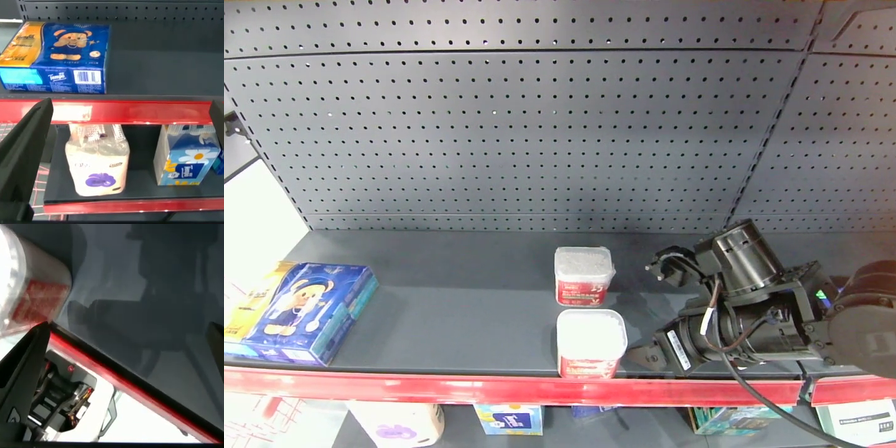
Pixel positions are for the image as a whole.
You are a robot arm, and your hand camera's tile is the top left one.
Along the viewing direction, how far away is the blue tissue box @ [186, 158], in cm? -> about 55.6cm
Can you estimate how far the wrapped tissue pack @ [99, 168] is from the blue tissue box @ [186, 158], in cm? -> about 24.6cm
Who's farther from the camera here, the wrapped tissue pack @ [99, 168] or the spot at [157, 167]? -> the spot at [157, 167]
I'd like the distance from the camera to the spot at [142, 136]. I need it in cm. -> about 82.5cm
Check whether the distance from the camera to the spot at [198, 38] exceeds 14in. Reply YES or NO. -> YES
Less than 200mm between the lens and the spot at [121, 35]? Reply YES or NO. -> NO
